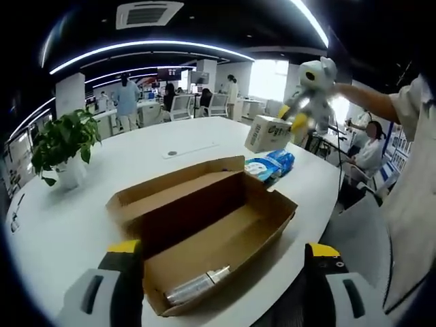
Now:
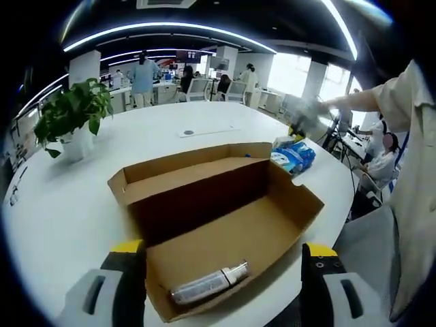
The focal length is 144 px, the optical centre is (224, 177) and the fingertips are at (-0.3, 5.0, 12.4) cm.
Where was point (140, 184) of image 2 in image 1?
[132, 206]
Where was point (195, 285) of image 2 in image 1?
[186, 288]
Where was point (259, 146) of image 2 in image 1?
[233, 160]
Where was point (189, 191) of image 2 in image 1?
[174, 208]
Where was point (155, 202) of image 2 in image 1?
[146, 220]
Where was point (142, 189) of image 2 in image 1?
[134, 210]
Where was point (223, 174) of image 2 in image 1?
[202, 189]
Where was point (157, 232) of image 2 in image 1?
[151, 246]
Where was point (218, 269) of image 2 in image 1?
[204, 272]
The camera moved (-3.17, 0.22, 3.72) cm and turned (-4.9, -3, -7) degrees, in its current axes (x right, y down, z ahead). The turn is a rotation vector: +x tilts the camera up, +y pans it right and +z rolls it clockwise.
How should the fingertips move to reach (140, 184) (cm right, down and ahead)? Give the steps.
In image 1: (132, 206)
Lens distortion: too large to triangulate
Depth ≈ 25.0 cm
Right of the camera ≈ -16.7 cm
Down from the camera ≈ 1.5 cm
Offset = (right, down, depth) - fingertips = (-16.7, 1.5, 25.0) - (-0.3, 5.0, 12.4) = (-16.4, -3.5, 12.6) cm
Between the fingers? no
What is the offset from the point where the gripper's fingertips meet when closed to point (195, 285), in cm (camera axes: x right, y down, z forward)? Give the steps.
In image 1: (186, 288)
Lens distortion: too large to triangulate
Depth ≈ 14.7 cm
Right of the camera ≈ -3.8 cm
Down from the camera ≈ 14.1 cm
Offset = (right, down, depth) - fingertips = (-3.8, 14.1, 14.7) - (-0.3, 5.0, 12.4) = (-3.5, 9.1, 2.3) cm
Between the fingers? no
